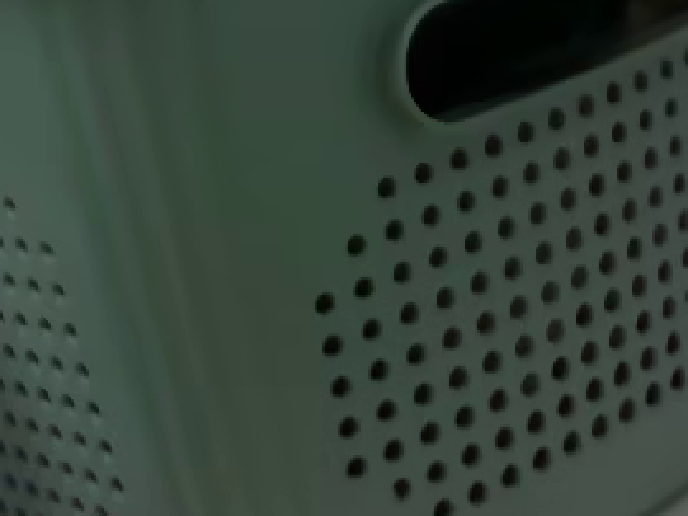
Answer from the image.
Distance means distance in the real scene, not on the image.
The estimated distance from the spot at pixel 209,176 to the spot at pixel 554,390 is 12 cm.
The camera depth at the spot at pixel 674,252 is 41 cm.
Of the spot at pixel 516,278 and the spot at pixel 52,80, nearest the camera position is the spot at pixel 52,80.
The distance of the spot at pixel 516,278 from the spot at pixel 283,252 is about 7 cm.
